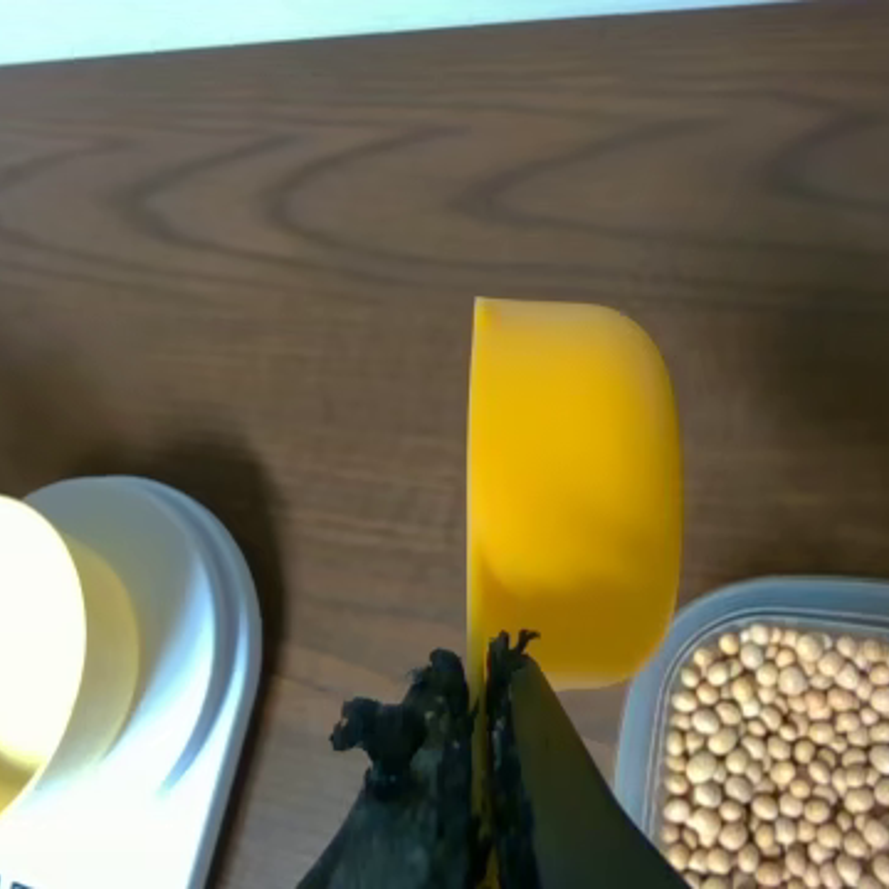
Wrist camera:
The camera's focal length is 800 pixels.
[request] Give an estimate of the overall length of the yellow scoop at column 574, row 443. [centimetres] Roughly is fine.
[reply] 6 cm
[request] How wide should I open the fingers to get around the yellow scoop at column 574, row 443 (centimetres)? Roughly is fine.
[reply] 3 cm
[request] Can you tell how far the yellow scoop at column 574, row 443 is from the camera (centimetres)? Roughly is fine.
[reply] 11 cm
